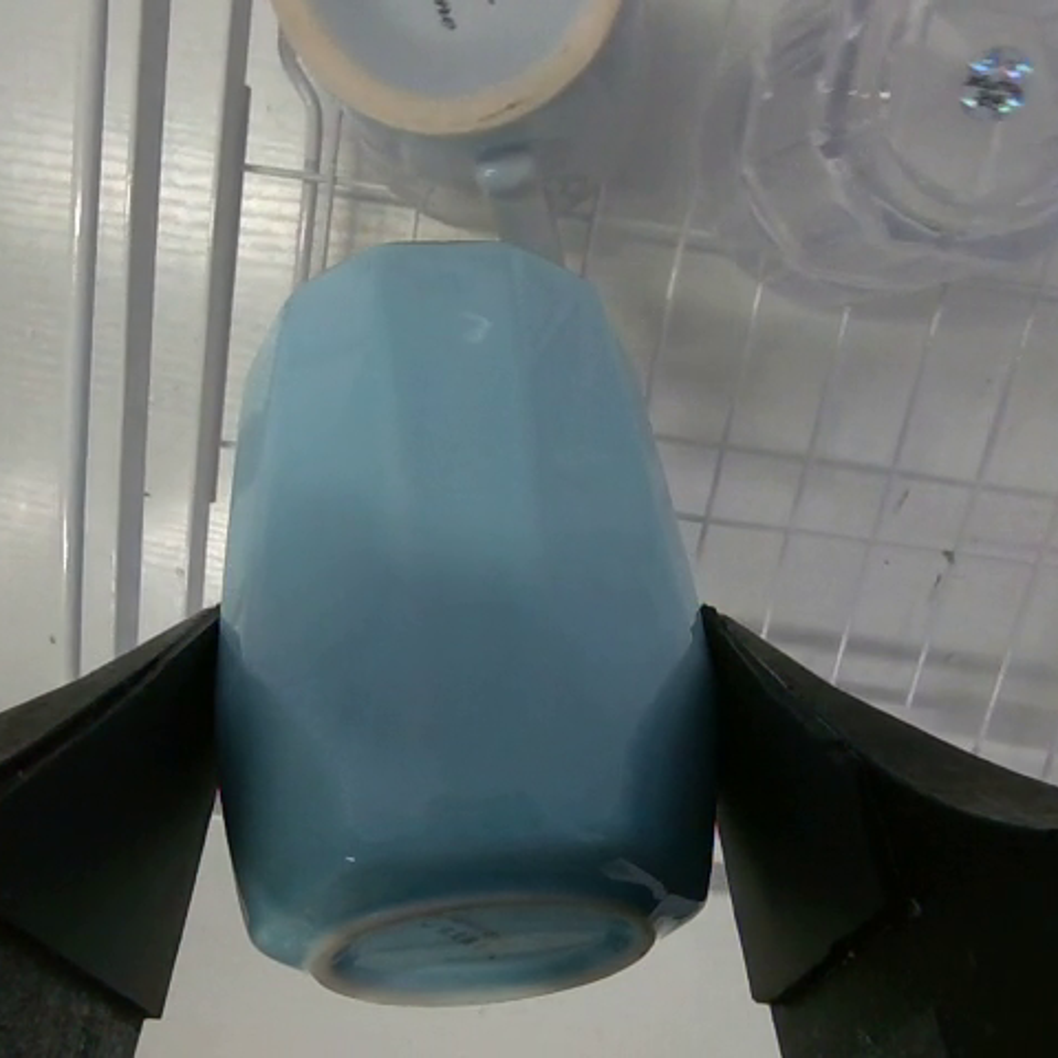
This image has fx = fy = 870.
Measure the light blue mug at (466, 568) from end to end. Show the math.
Physical size ~ 12.3 cm
Endpoints: (466, 245), (466, 1001)
Size in the image = 1001 - 245 = 756 px
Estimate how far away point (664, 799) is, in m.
0.107
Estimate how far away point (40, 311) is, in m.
0.311
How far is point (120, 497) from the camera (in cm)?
32.9
